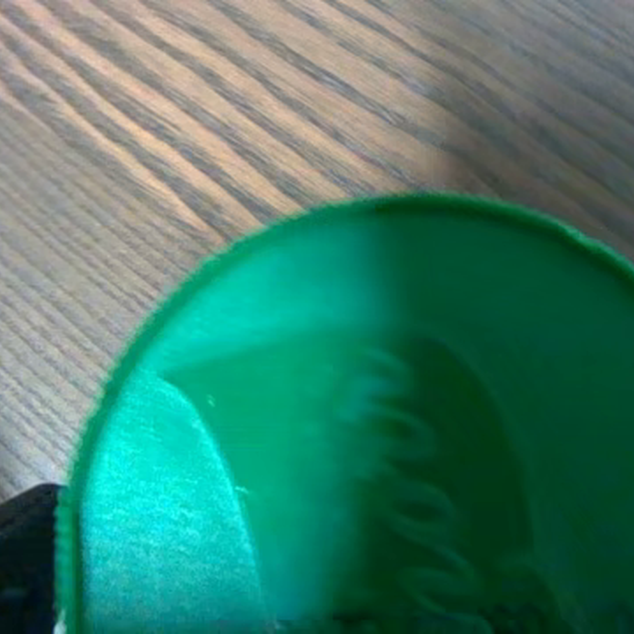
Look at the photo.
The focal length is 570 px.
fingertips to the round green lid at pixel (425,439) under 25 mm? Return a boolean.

false

